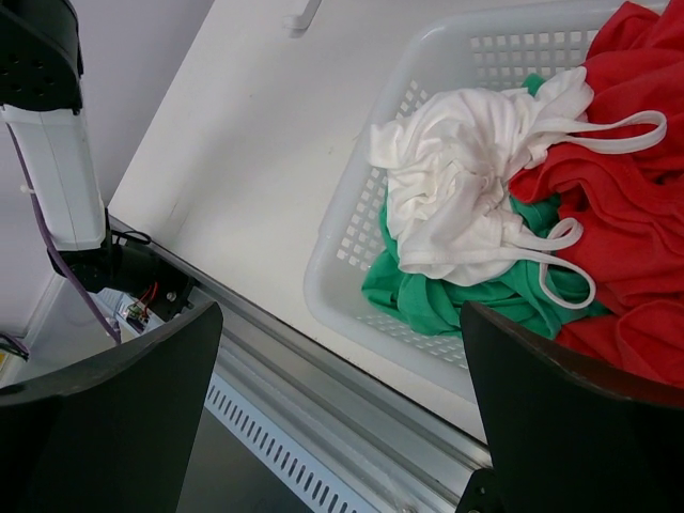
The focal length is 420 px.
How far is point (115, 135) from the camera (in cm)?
80.2
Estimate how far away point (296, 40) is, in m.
0.611
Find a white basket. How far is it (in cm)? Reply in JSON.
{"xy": [487, 48], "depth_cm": 32.4}
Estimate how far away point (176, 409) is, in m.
0.112
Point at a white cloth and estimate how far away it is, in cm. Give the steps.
Position in the image: (450, 157)
Edge pixels: (486, 280), (526, 91)
Span in the image = √((526 − 486)² + (280 − 91)²) = 193 px
True span ≈ 12.5 cm
Depth = focal length × true span / span in the image = 420 × 12.5 / 193 = 27.2 cm
